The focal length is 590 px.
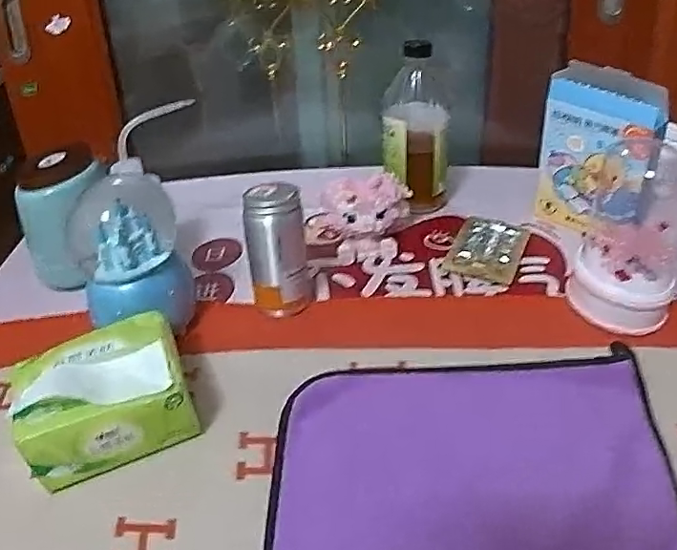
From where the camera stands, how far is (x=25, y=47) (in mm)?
711

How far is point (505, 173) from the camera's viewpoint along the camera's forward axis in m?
0.768

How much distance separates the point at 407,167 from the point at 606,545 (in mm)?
441

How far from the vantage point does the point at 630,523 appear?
33.3 centimetres

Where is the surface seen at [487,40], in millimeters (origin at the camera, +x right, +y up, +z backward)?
(193, 329, -744)

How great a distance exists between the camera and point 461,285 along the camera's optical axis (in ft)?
1.843

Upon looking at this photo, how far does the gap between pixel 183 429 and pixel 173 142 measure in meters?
0.529

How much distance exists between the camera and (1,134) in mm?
1736

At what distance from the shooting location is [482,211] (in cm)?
68.2

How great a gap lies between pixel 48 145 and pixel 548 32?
0.719 meters

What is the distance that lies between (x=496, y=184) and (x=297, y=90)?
0.297m

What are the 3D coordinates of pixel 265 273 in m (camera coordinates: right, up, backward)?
(-0.063, 0.002, -0.513)

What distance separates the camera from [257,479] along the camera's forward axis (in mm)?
389

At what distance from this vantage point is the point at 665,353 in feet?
1.545

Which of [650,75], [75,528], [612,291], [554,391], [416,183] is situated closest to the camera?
[75,528]

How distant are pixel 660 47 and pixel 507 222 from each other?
35.5 cm

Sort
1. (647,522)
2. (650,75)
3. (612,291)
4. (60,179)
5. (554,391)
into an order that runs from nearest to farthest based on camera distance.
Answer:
1. (647,522)
2. (554,391)
3. (612,291)
4. (60,179)
5. (650,75)

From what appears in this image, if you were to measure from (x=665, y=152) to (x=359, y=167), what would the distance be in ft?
1.390

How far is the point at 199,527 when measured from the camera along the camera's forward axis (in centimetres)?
35.9

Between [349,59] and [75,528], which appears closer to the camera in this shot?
[75,528]

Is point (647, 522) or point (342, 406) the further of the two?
point (342, 406)

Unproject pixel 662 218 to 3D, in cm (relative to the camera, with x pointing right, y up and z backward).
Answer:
(26.7, 6.0, -44.2)

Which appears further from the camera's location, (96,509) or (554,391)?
(554,391)
